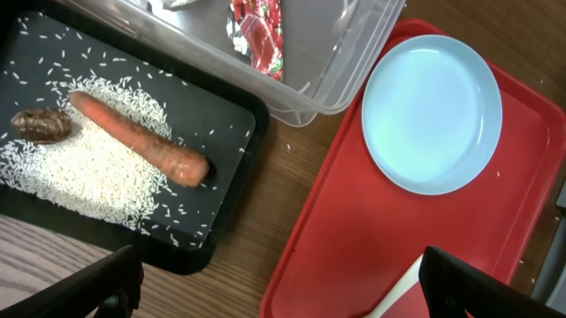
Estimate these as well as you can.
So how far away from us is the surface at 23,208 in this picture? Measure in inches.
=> 10.6 inches.
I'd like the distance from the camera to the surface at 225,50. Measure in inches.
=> 11.8 inches.
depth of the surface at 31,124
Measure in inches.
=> 9.7 inches.
